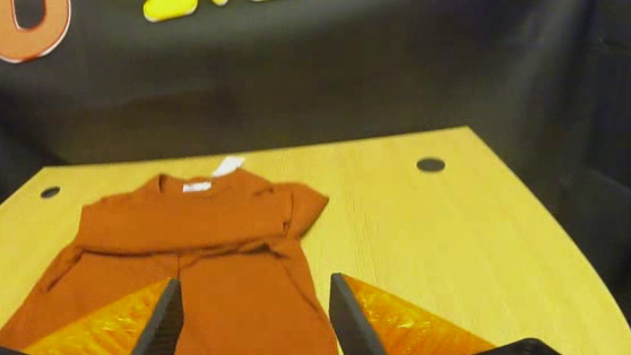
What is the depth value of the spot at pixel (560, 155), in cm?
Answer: 86.3 cm
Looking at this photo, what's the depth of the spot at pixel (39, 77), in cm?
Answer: 63.8 cm
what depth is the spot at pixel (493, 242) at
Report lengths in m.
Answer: 0.485 m
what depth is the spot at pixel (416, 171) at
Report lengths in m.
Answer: 0.686 m
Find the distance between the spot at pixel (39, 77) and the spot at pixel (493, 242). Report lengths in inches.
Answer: 38.7 in
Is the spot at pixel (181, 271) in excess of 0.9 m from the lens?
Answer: no
